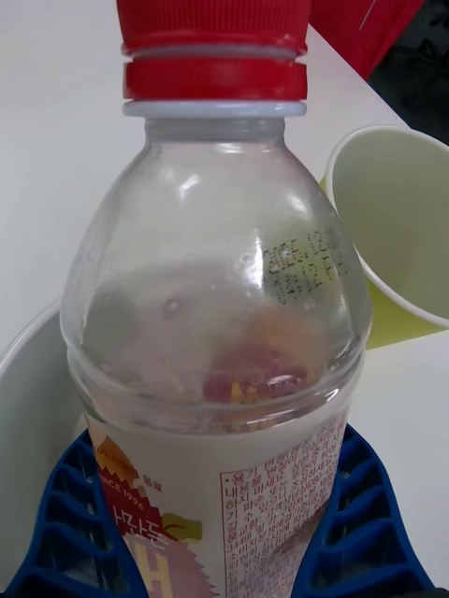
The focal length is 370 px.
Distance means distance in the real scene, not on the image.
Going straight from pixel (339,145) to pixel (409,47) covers 278 centimetres.
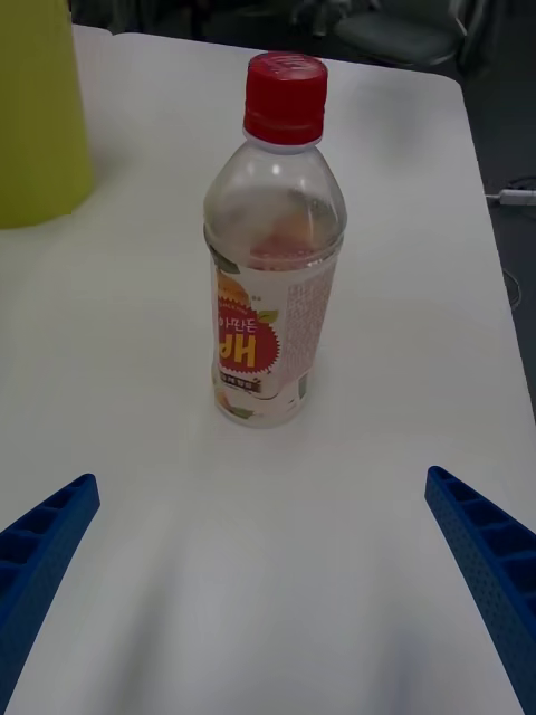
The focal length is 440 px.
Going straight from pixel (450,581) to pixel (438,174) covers 46 centimetres.
